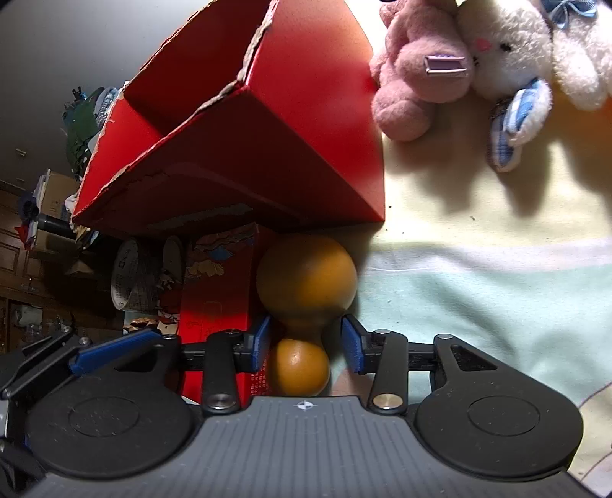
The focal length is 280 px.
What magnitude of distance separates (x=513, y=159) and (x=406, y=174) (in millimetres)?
75

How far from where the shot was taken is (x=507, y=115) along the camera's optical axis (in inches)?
4.52

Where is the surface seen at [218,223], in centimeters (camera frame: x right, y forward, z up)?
(-6.6, 20.5, 1.8)

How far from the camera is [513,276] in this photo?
0.419 feet

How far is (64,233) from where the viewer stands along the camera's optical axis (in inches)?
30.59

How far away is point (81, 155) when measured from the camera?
610 mm

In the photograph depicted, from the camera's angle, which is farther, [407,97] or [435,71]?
[407,97]

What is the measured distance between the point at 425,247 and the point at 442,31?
0.436 ft

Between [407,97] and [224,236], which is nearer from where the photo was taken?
[407,97]

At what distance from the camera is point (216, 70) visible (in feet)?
0.885

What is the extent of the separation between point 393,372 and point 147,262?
0.266 metres

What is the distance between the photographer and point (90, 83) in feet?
2.150

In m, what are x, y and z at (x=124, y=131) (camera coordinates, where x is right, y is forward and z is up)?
(-0.238, 0.294, 0.152)

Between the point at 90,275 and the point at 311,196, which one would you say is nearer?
the point at 311,196

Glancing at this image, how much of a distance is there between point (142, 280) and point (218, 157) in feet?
0.645

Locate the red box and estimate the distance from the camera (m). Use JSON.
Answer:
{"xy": [268, 126], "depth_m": 0.099}

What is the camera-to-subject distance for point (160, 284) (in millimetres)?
251

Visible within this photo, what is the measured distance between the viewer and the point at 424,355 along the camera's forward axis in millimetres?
85

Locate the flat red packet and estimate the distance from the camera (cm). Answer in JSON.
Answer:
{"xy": [214, 291], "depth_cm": 19.3}

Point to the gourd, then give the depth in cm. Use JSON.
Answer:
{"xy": [306, 285], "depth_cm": 14.3}
